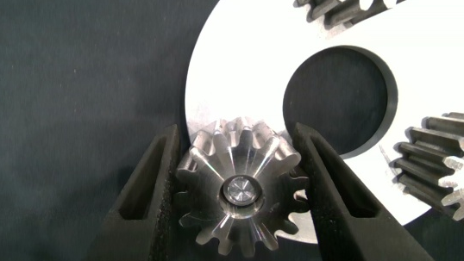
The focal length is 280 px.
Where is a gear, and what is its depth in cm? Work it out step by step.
Location: (238, 162)
Endpoints: (241, 118), (241, 251)
Size in pixels = 251 - 118 = 133 px
Real size: about 5.0 cm
Depth = focal length * real size / size in pixels = 280 * 5.0 / 133 = 10.5 cm
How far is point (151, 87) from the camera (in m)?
0.130
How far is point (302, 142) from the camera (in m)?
0.111
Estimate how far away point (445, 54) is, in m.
0.114
